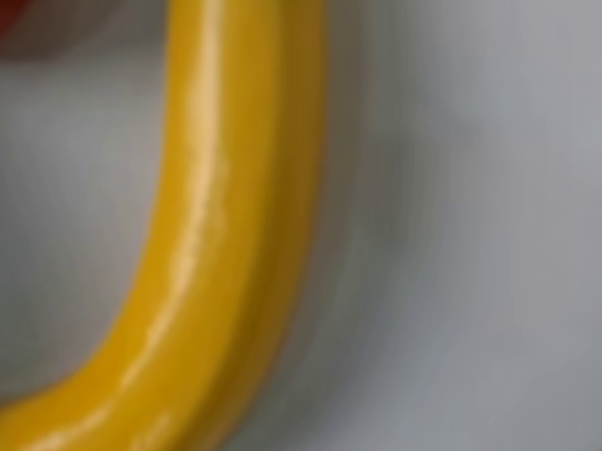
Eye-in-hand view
Measure the gap from the fingertips to the long yellow banana at pixel (186, 355).
81 mm

